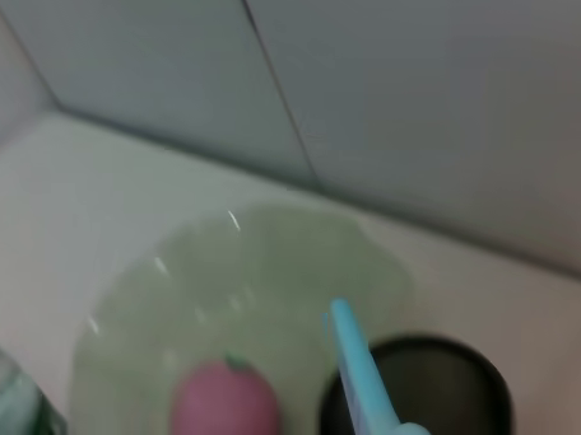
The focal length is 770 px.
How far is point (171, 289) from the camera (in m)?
0.54
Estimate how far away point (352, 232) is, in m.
0.50
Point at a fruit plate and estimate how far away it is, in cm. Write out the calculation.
Pixel: (243, 283)
Opposite edges: (88, 319), (401, 319)
Apparent size = 401 − 88 = 313 px
Physical size ≈ 20.5 cm
Distance = focal length × physical size ÷ apparent size = 770 × 20.5 ÷ 313 = 50.4 cm
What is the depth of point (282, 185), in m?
0.65
